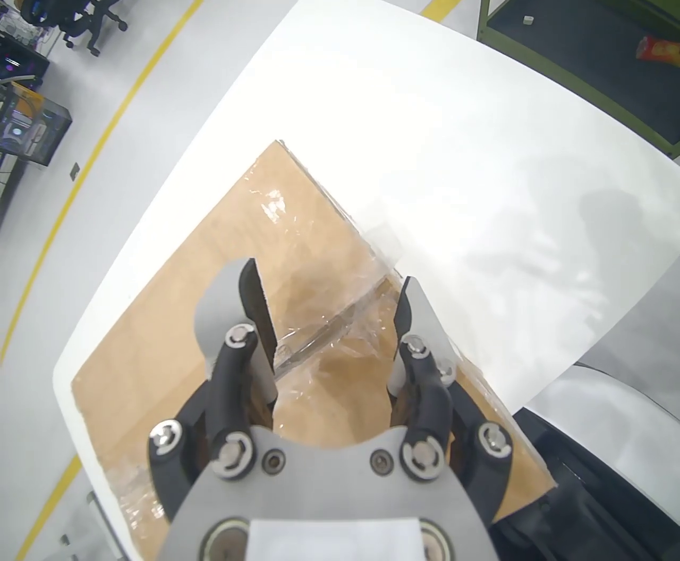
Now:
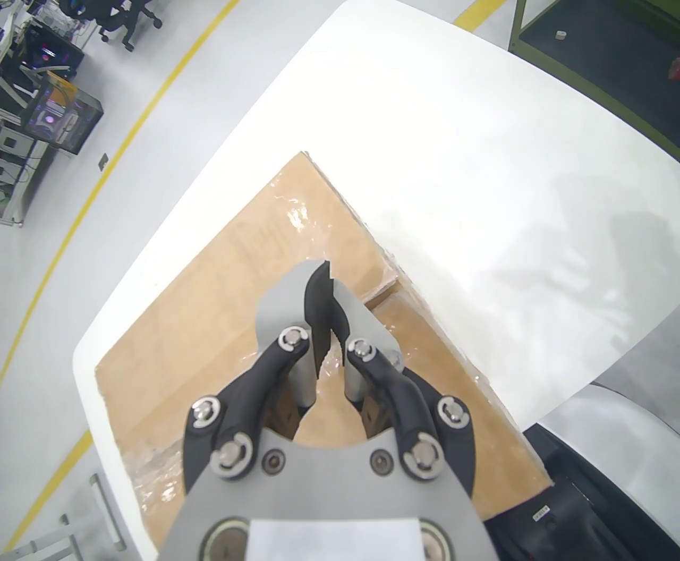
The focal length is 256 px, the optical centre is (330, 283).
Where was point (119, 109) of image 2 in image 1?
[88, 116]
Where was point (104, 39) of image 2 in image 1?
[69, 45]
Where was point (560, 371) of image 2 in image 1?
[538, 356]
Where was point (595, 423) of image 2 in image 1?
[581, 403]
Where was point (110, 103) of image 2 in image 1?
[78, 111]
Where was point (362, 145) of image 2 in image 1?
[329, 138]
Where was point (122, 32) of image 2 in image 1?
[87, 36]
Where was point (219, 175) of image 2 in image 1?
[186, 177]
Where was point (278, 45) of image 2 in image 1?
[247, 42]
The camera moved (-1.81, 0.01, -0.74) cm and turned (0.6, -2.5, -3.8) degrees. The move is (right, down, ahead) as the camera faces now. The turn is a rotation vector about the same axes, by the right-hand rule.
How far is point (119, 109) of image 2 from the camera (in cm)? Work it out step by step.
Match in image 1: (88, 116)
Lens distortion: too large to triangulate
Estimated depth ≈ 185.9 cm
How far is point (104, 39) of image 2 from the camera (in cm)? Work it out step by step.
Match in image 1: (69, 45)
Lens distortion: too large to triangulate
Estimated depth ≈ 218.4 cm
